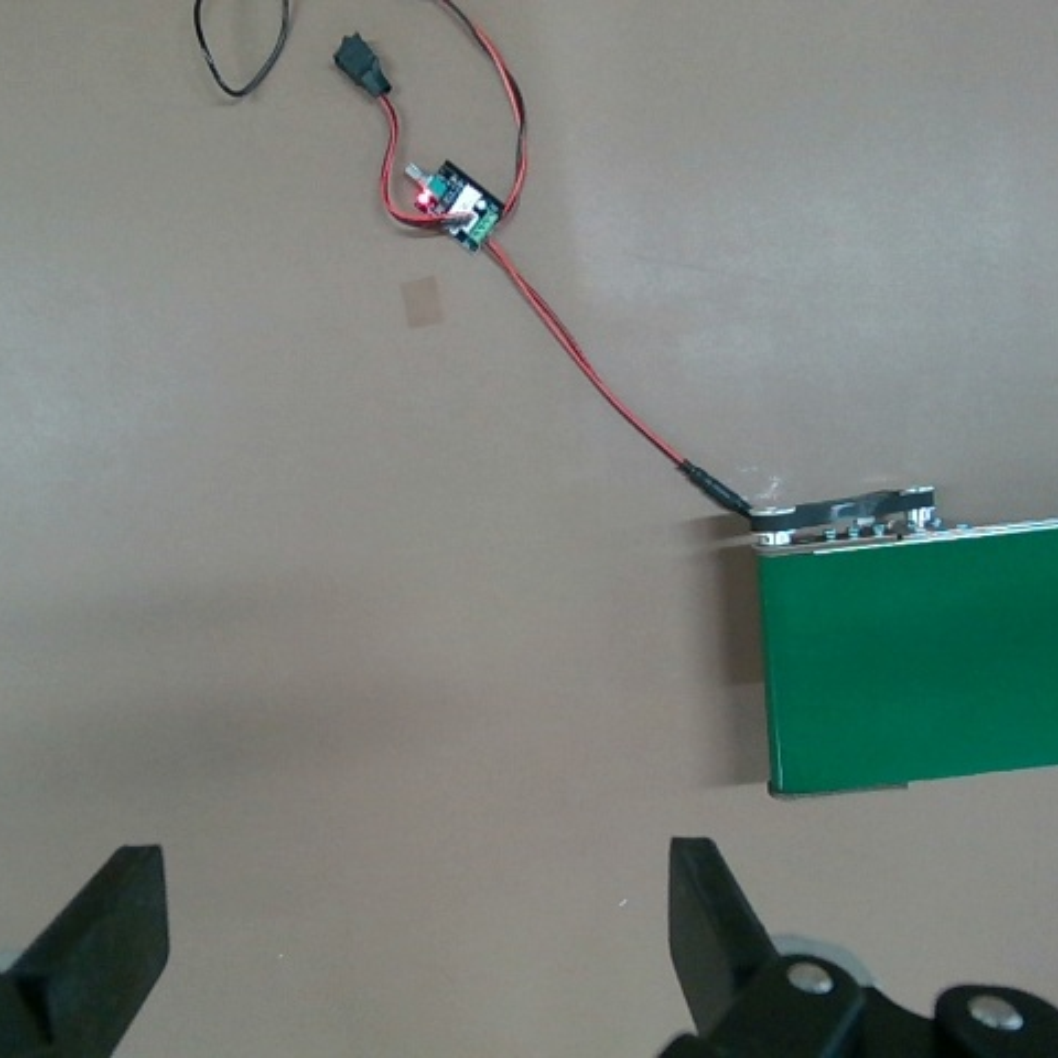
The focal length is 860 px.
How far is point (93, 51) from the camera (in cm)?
53.2
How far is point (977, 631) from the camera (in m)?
0.505
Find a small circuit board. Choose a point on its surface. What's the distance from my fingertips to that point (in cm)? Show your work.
Where the fingertips would meet: at (422, 861), depth ≈ 16.4 cm
Small circuit board: at (448, 188), depth ≈ 53.4 cm
Forward = object depth - fingertip depth = 53.4 - 16.4 = 37.0 cm
Right of the fingertips ≈ -0.7 cm
Down from the fingertips ≈ -28.2 cm
Distance = sqrt(forward^2 + right^2 + down^2) = sqrt(37.0^2 + (-0.7)^2 + (-28.2)^2) = 46.5 cm
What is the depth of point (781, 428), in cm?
56.0
